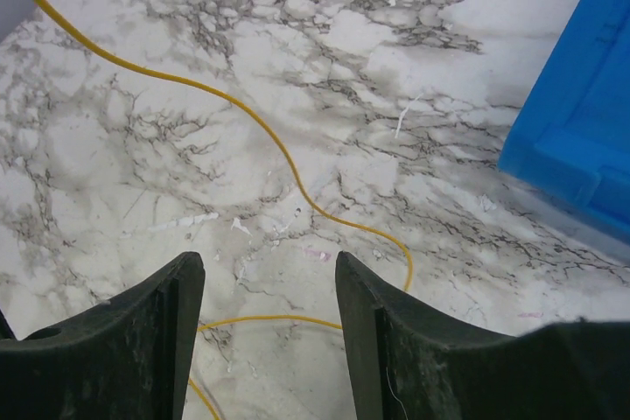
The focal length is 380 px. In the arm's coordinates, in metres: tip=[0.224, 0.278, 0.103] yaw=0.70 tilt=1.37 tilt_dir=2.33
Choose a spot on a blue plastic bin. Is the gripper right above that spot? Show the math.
Blue plastic bin: pixel (577, 149)
Going straight down, the gripper lands at: (319, 312)
Gap right in the picture ≈ 0.131 m
Gap up in the picture ≈ 0.047 m
Picture right, in the arm's axes = (cos(yaw), sin(yaw)) = (cos(0.70), sin(0.70)) = (0.765, 0.644)
Picture up, in the arm's axes = (-sin(yaw), cos(yaw)) = (-0.644, 0.765)
Move = gap right · picture right + gap up · picture up = 0.131 · (0.765, 0.644) + 0.047 · (-0.644, 0.765) = (0.070, 0.120) m
Goal = tip + move = (0.224, 0.278) + (0.070, 0.120) = (0.294, 0.398) m
Distance to move = √(0.070² + 0.120²) = 0.139 m
Lined up (within 0.02 m)? 0.139 ≥ 0.02, so no
